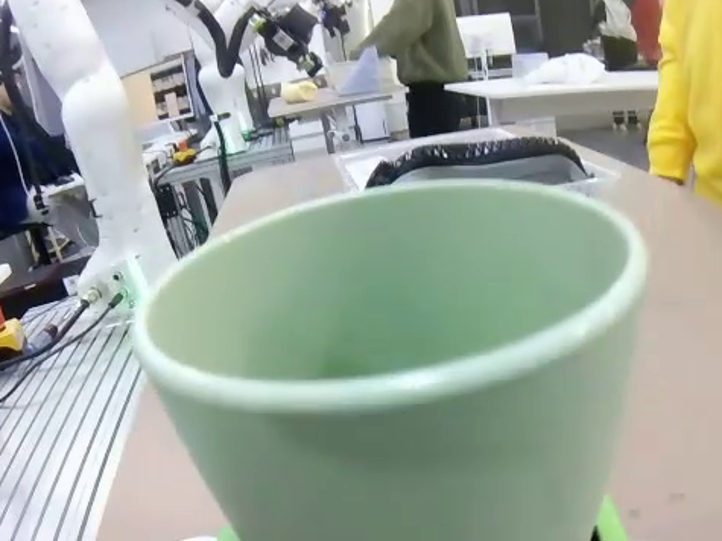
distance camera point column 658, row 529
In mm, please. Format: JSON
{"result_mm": 176}

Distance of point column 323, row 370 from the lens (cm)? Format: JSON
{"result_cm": 12}

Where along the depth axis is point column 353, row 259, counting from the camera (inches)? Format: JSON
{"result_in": 5}

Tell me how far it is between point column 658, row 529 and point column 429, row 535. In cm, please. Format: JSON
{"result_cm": 17}

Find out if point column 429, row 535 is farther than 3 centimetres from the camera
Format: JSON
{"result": true}

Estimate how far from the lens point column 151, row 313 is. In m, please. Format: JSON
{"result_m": 0.08}

